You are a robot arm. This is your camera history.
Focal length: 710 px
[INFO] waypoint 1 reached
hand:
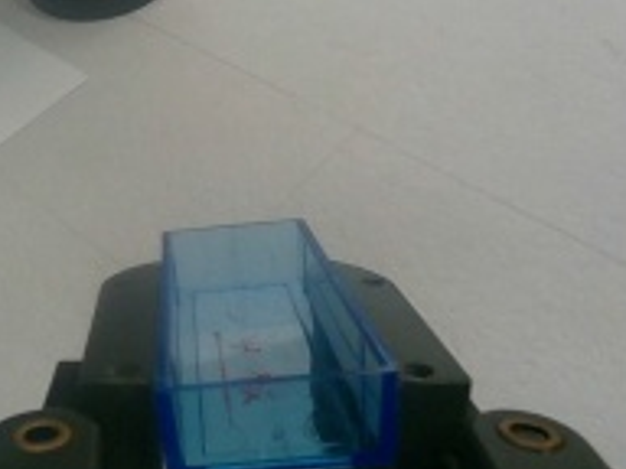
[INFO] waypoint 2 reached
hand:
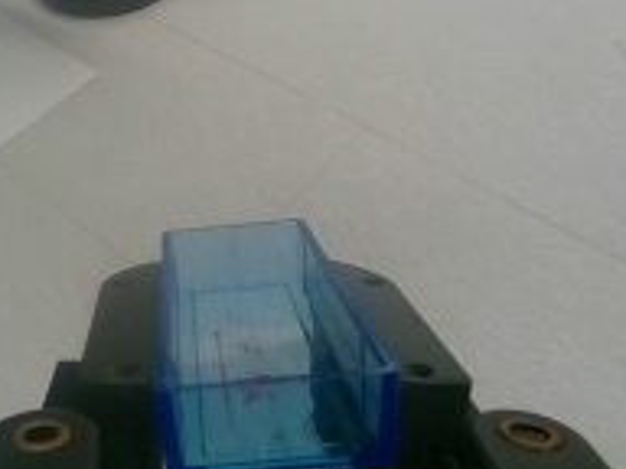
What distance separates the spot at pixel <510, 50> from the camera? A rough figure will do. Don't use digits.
twenty-eight centimetres
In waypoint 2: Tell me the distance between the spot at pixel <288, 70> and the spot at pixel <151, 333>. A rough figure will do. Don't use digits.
twenty centimetres
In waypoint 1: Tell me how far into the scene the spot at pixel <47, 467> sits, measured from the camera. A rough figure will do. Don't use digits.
six centimetres
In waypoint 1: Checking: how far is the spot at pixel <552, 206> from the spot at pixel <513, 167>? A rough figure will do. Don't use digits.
two centimetres
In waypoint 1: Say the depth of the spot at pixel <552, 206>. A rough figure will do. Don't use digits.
twenty-three centimetres
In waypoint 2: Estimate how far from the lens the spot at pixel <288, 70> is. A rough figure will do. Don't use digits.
twenty-seven centimetres
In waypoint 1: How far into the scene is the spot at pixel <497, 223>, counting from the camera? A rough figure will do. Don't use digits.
twenty-three centimetres
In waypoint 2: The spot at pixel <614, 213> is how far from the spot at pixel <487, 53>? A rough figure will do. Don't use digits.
eight centimetres
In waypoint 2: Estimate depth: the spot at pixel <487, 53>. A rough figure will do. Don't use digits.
twenty-eight centimetres
